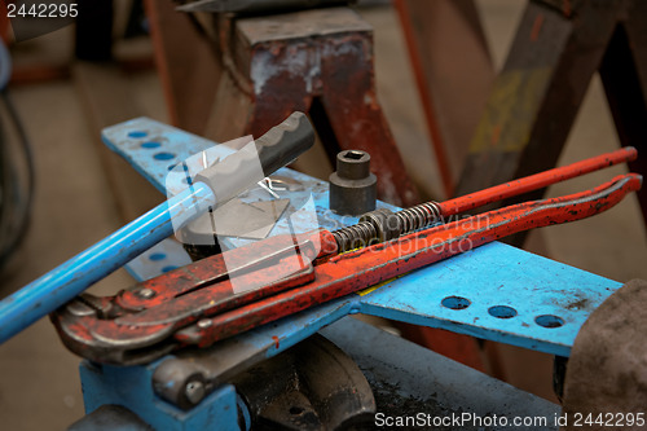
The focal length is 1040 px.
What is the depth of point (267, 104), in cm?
124.6
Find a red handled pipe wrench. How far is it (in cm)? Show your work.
Position in the image: (315, 267)
Edges: (66, 339), (641, 179)
Size in the image = √((641 - 66)² + (339 - 179)²) = 597 px
Actual size ≈ 51.3 cm
Distance = focal length × actual size / size in the image = 1040 × 51.3 / 597 = 89.4 cm
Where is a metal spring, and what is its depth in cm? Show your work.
Position in the image: (372, 233)
Edges: (337, 242), (439, 210)
Size in the image = √((439 - 337)² + (242 - 210)²) = 107 px
Actual size ≈ 10.1 cm
Distance = focal length × actual size / size in the image = 1040 × 10.1 / 107 = 98.2 cm
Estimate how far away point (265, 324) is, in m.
0.888
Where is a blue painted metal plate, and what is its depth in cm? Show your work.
Position in the image: (430, 289)
Edges: (104, 137), (577, 328)
Size in the image = √((577 - 104)² + (328 - 137)²) = 510 px
Actual size ≈ 45.4 cm
Distance = focal length × actual size / size in the image = 1040 × 45.4 / 510 = 92.6 cm
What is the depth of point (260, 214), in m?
1.033
